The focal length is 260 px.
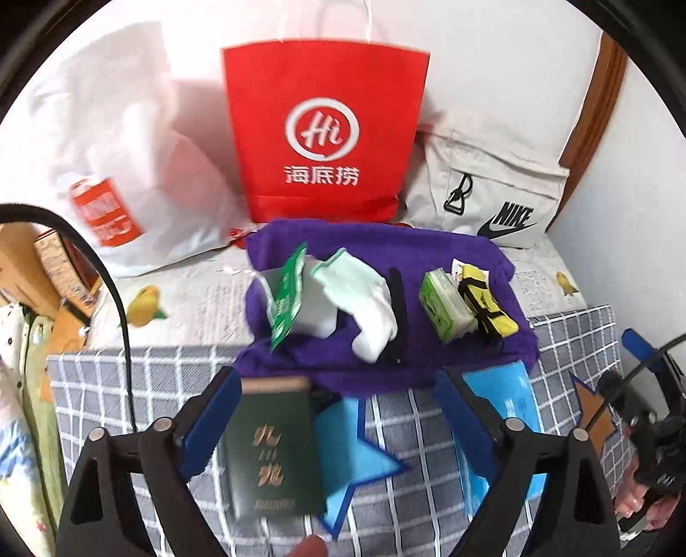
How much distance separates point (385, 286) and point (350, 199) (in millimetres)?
149

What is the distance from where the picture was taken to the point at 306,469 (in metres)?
0.170

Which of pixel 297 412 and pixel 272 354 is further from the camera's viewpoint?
pixel 272 354

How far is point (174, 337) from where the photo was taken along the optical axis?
278 mm

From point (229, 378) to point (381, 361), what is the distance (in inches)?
8.16

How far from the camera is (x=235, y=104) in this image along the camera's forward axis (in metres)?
0.227

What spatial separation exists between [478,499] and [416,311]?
0.233m

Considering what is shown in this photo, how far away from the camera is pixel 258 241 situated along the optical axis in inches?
13.41

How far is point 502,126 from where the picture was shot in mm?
301

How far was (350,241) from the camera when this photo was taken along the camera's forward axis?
13.94 inches

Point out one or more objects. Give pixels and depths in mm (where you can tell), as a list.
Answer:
- black strap (400, 316)
- mint-and-white socks (356, 296): 245 mm
- checked cloth (429, 493): 204 mm
- green tissue pack (444, 304): 270 mm
- purple towel (369, 247): 360 mm
- green packet (290, 296): 254 mm

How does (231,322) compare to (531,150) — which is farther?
(531,150)

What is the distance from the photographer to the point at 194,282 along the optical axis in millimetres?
324

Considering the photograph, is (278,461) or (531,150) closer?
(278,461)

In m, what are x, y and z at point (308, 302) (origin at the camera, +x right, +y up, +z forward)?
(-0.030, -0.005, 0.262)

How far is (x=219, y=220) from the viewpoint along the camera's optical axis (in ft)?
1.072

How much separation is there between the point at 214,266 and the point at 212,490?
0.933ft

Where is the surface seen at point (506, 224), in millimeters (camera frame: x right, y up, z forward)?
(273, 120, 355)
